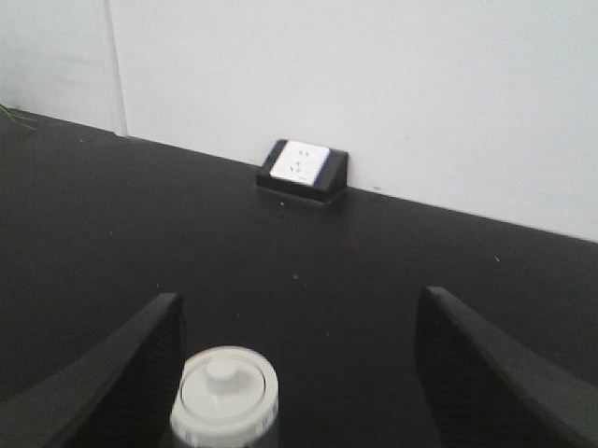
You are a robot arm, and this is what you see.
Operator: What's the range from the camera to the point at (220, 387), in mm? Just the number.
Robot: 327
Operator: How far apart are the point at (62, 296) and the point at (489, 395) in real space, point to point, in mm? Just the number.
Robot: 579
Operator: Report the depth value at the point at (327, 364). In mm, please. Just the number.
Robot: 471
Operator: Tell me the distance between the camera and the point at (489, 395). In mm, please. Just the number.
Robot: 80
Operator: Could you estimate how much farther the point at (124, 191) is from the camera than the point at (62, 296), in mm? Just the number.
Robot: 259
